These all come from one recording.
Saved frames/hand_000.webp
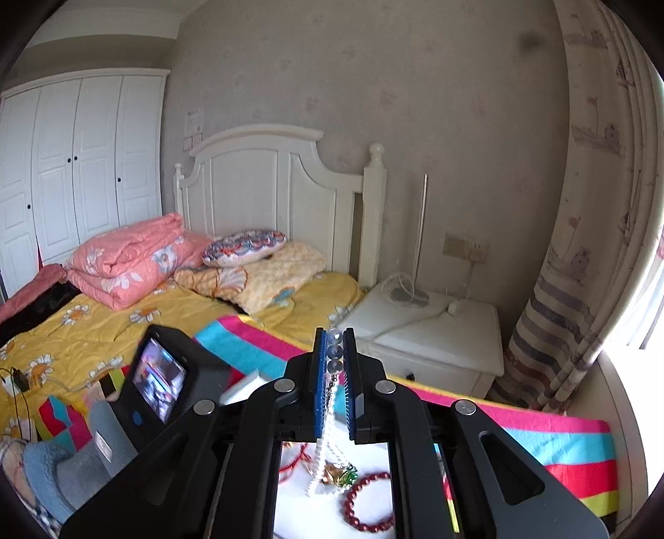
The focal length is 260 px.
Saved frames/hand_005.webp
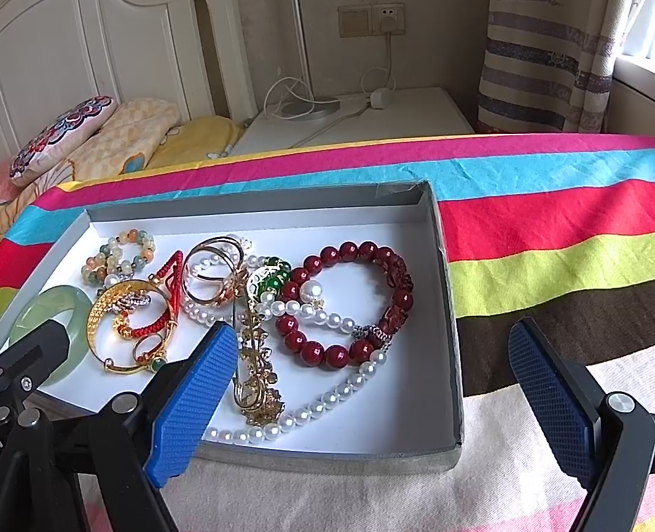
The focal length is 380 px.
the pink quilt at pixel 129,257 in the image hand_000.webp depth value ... 31.4 in
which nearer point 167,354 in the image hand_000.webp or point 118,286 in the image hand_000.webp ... point 167,354 in the image hand_000.webp
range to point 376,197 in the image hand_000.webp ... 37.2 in
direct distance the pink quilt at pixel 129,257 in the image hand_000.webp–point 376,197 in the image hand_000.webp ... 40.9 in
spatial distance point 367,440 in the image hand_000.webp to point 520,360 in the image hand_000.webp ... 30.2 in
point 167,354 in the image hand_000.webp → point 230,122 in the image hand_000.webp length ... 60.5 in
